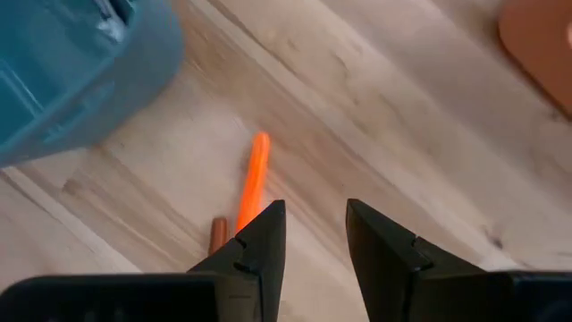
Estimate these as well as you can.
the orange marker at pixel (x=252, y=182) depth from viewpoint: 19 centimetres
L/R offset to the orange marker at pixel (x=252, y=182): left 4 centimetres
